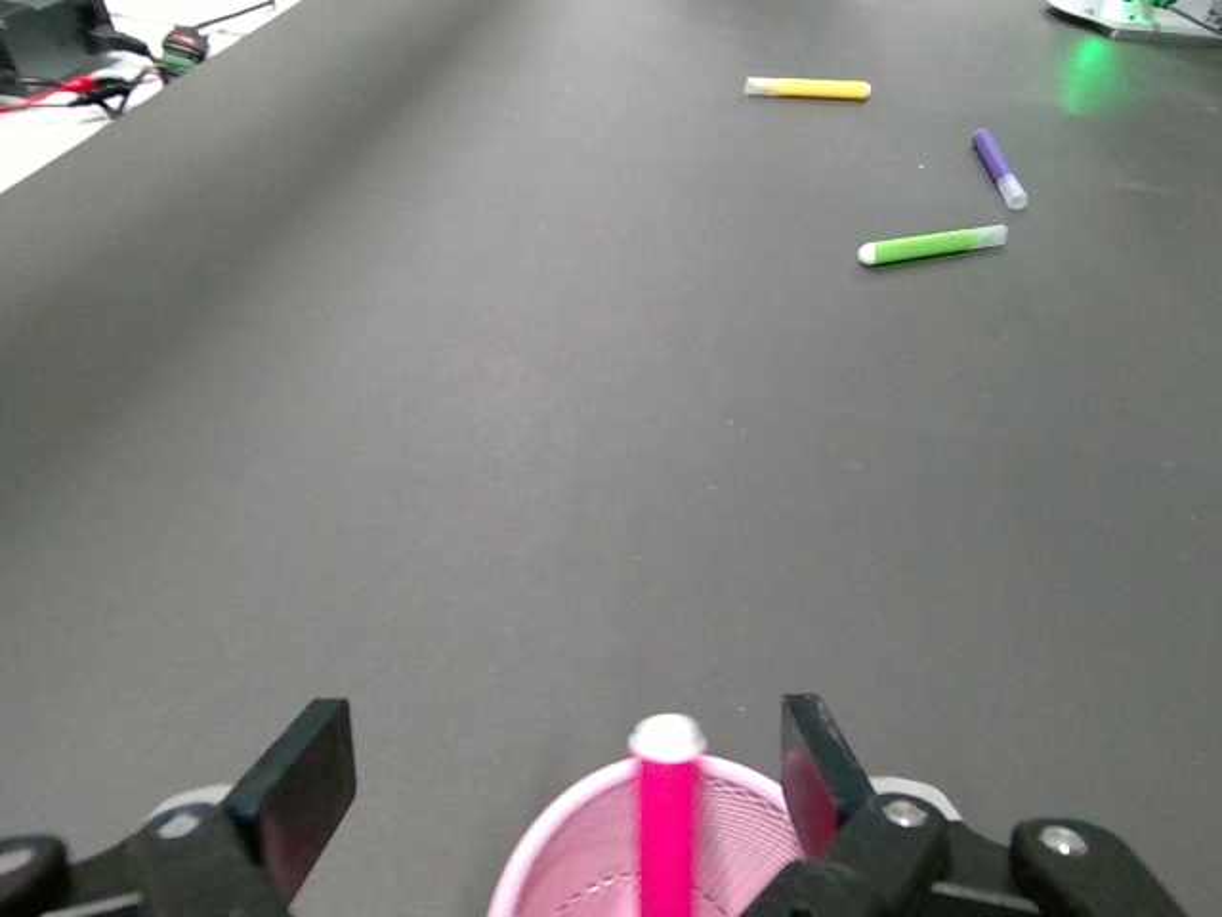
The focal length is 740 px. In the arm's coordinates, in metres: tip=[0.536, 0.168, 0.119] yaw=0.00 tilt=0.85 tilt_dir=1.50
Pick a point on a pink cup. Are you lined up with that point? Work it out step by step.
Pink cup: at (554, 883)
Where the gripper would land if it went straight down: (568, 807)
Error right in the image ≈ -0.004 m
Error up in the image ≈ -0.005 m
Image right, in the arm's axes = (cos(yaw), sin(yaw)) = (cos(0.00), sin(0.00)) = (1.000, 0.000)
Image up, in the arm's axes = (-sin(yaw), cos(yaw)) = (0.000, 1.000)
Move = error right × image right + error up × image up = -0.004 × (1.000, 0.000) + (-0.005) × (0.000, 1.000) = (-0.004, -0.005) m
New position = tip + move = (0.536, 0.168) + (-0.004, -0.005) = (0.532, 0.163) m
Length of the move = √((-0.004)² + (-0.005)²) = 0.006 m
Lined up (within 0.02 m)? 0.006 < 0.02, so yes
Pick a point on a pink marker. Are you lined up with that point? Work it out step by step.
Pink marker: at (667, 822)
Where the gripper would land if it went straight down: (568, 807)
Error right in the image ≈ 0.025 m
Error up in the image ≈ -0.006 m
Image right, in the arm's axes = (cos(yaw), sin(yaw)) = (cos(0.00), sin(0.00)) = (1.000, 0.000)
Image up, in the arm's axes = (-sin(yaw), cos(yaw)) = (0.000, 1.000)
Move = error right × image right + error up × image up = 0.025 × (1.000, 0.000) + (-0.006) × (0.000, 1.000) = (0.025, -0.006) m
New position = tip + move = (0.536, 0.168) + (0.025, -0.006) = (0.561, 0.162) m
Length of the move = √(0.025² + (-0.006)²) = 0.026 m
Lined up (within 0.02 m)? 0.026 ≥ 0.02, so no
